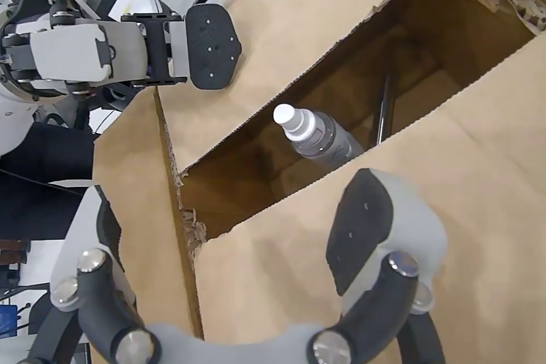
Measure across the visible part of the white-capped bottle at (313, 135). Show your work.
Actual span ≈ 4.0 cm
Opposite edges: (298, 153), (330, 117)
Span in pixels = √((330 − 298)² + (153 − 117)²) = 48 px
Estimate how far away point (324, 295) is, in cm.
13.2
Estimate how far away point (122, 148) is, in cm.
28.1
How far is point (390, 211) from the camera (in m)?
0.071
